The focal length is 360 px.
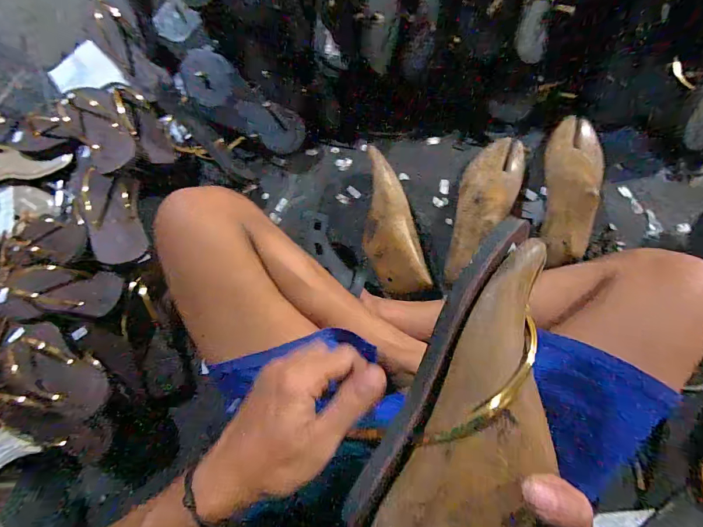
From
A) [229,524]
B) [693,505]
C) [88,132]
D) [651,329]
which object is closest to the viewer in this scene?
[229,524]

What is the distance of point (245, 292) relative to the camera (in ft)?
1.381

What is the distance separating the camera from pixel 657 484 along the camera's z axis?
49.8cm

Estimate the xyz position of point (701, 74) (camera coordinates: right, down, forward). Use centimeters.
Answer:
(47.1, -25.4, 48.5)

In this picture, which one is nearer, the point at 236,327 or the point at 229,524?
the point at 229,524

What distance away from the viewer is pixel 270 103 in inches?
23.65

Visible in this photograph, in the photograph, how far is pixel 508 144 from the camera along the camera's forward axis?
21.70 inches

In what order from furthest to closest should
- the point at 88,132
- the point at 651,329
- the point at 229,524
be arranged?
the point at 88,132, the point at 651,329, the point at 229,524

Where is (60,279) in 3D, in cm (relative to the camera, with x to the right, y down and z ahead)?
(-44.7, 2.5, 55.5)

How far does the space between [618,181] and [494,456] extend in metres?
0.520

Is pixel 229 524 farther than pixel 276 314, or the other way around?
pixel 276 314

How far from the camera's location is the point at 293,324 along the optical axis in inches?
17.22

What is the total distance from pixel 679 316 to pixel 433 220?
32.6cm

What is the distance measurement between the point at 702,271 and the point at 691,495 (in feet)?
1.166

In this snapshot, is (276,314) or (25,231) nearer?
(276,314)

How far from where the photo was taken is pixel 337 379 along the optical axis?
251 mm

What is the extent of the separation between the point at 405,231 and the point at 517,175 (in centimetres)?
19.8

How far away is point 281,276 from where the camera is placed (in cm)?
43.5

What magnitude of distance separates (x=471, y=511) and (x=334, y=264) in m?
0.355

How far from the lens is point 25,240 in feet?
2.077

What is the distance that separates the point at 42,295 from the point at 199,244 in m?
0.349

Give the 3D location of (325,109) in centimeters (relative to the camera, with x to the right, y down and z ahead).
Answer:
(-4.3, -25.6, 60.1)

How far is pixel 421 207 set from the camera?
598 mm
